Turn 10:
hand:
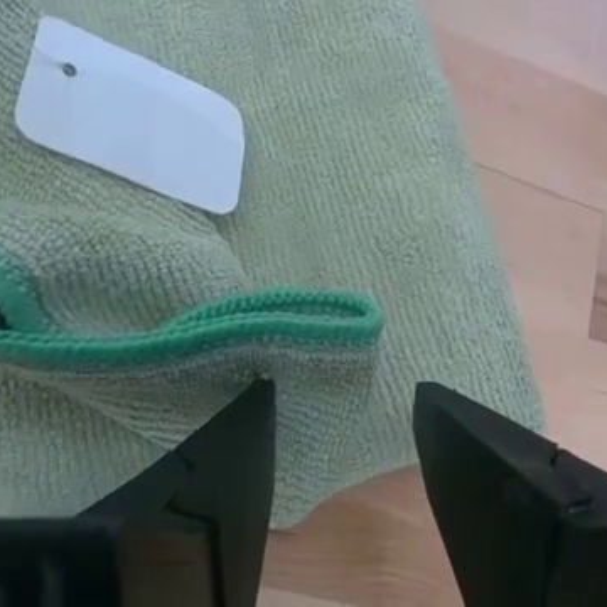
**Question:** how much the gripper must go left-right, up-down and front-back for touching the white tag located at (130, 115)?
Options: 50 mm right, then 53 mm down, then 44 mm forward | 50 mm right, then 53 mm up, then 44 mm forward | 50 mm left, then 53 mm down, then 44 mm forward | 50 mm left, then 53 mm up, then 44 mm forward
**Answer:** 50 mm left, then 53 mm up, then 44 mm forward

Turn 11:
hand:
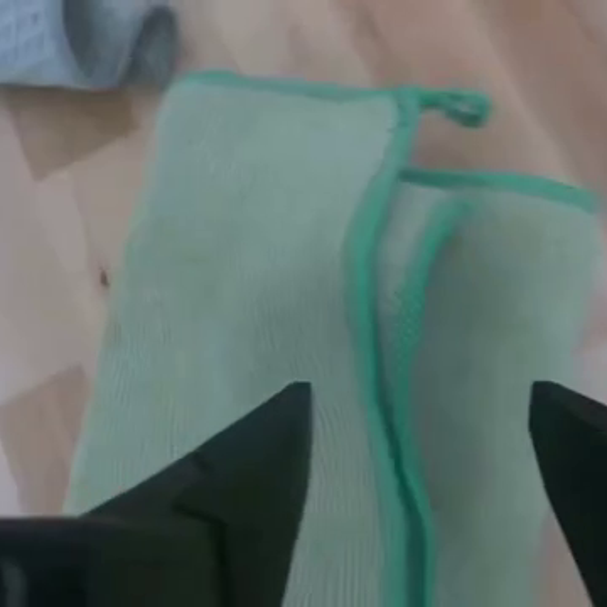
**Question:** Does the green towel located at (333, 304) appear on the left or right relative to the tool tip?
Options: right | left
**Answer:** left

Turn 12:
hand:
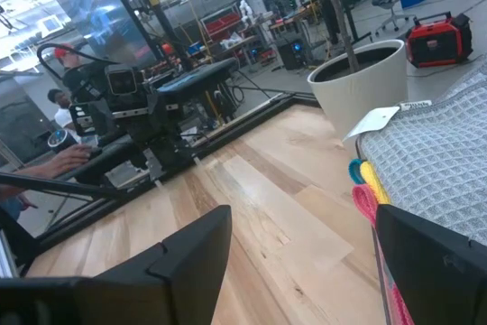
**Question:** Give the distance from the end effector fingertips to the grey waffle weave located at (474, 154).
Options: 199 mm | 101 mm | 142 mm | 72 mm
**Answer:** 142 mm

